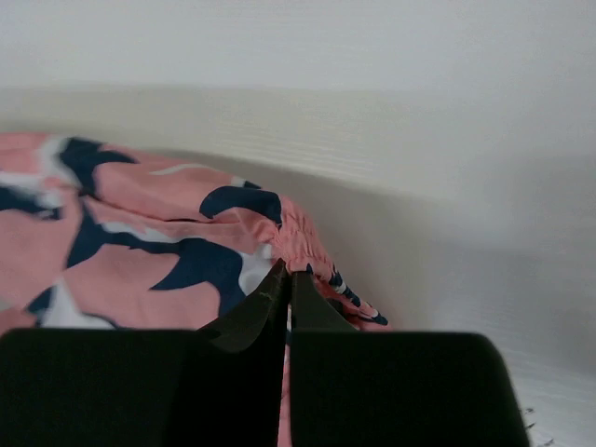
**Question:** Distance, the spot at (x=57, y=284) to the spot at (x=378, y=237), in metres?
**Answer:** roughly 0.232 metres

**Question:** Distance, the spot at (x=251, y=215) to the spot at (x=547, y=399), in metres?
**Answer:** roughly 0.223 metres

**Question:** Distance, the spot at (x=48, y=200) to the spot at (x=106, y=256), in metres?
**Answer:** roughly 0.056 metres

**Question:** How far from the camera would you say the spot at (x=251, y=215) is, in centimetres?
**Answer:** roughly 18.8 centimetres

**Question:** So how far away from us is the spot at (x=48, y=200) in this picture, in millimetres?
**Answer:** roughly 243 millimetres

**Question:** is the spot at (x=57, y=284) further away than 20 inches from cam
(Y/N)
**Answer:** N

